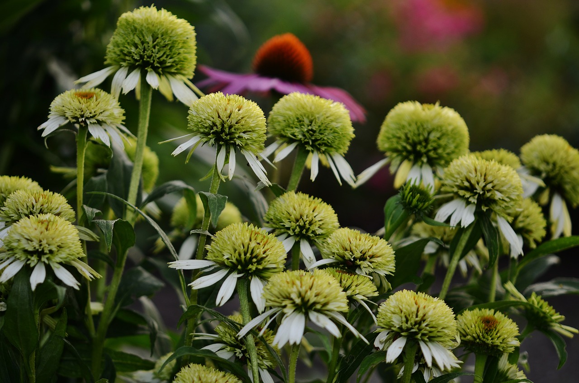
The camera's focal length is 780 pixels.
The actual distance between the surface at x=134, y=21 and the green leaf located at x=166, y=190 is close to 10 cm.
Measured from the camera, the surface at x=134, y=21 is 43 cm away.
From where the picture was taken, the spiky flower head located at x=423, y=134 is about 46 cm away.
